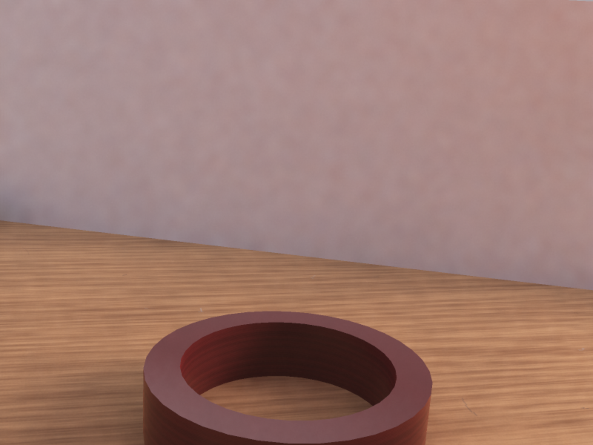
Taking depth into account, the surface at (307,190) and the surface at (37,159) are 19.4 centimeters apart.
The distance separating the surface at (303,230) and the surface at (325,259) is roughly 2.5 centimeters.
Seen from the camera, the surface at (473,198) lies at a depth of 42.0 centimeters.
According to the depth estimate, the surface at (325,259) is 44.6 centimeters from the camera.
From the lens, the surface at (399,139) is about 42.1 centimeters away.
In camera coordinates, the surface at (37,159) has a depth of 47.5 centimeters.
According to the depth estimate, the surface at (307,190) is 44.0 centimeters from the camera.
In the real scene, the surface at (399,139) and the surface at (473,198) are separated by 5.9 centimeters, point to point.
